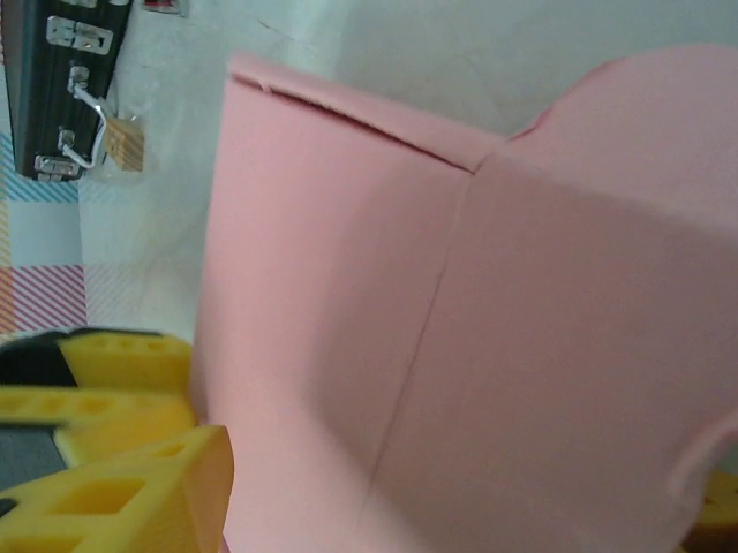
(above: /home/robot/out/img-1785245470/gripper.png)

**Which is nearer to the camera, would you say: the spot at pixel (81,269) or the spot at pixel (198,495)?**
The spot at pixel (198,495) is the nearer one.

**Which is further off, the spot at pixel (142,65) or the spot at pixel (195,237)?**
That's the spot at pixel (142,65).

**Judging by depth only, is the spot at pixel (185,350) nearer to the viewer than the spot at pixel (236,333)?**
No

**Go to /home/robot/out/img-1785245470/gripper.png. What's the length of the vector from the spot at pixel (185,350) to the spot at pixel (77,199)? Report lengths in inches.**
Estimated: 22.4 inches.

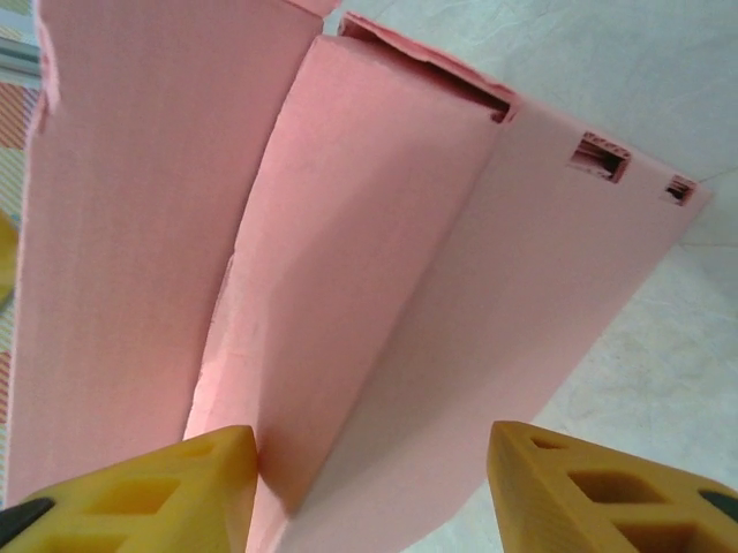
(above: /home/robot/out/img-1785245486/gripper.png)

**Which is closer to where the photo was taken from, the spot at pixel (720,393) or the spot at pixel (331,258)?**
The nearer one is the spot at pixel (331,258).

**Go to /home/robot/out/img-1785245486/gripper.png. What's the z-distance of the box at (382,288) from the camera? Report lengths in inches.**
The camera is 2.7 inches from the box at (382,288).

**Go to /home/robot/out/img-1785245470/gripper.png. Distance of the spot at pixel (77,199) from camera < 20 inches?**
No

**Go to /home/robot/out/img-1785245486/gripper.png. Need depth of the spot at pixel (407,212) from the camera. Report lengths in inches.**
Somewhere near 2.5 inches.

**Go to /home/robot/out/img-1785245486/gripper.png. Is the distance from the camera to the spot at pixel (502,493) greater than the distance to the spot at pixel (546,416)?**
No

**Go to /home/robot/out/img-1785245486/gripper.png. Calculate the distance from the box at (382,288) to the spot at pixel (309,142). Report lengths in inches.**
My estimate is 1.2 inches.

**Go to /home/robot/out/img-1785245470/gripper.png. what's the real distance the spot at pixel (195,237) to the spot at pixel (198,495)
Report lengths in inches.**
Roughly 8.6 inches in a straight line.

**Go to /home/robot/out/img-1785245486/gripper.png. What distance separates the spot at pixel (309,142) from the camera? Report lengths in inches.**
Its depth is about 3.1 inches.

